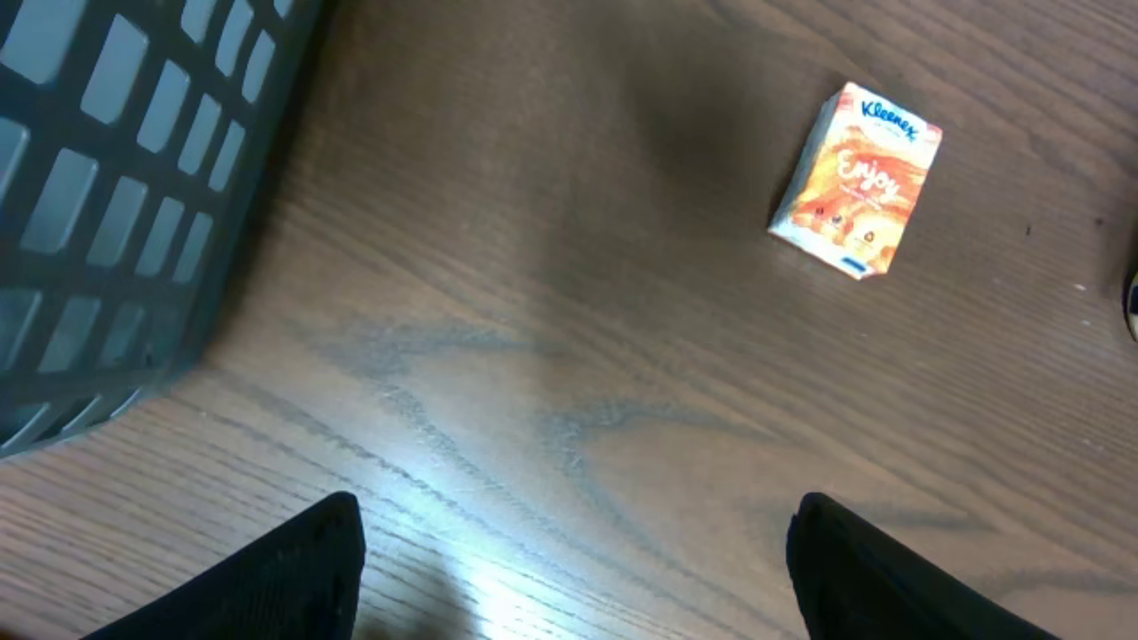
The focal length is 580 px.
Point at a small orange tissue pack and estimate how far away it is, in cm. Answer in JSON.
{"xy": [847, 205], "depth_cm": 24.8}
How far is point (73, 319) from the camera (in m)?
0.16
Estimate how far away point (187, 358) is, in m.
0.24
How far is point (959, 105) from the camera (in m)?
0.29
